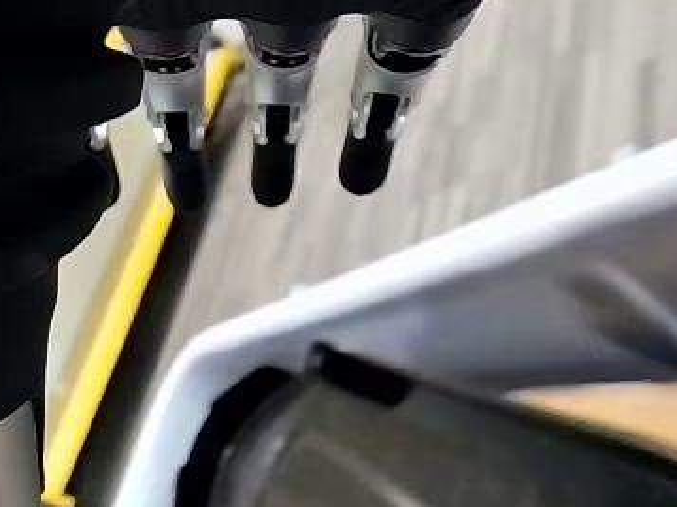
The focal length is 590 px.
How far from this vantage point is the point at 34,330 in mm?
67

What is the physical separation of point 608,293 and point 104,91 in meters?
0.17

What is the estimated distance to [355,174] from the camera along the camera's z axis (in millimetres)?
180

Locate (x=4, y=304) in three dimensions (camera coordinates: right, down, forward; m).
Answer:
(-0.037, 0.005, 0.061)

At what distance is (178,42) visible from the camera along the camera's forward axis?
0.13 metres

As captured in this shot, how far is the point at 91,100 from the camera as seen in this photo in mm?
56

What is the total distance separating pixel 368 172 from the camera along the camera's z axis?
177mm

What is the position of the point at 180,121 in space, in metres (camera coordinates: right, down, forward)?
(-0.044, -0.036, 0.163)

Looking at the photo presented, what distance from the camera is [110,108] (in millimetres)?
60

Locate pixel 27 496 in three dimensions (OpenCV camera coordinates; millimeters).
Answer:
(-45, 35, 79)

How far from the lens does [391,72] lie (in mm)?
148

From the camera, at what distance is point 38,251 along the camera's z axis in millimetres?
59

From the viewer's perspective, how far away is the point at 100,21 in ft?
0.18
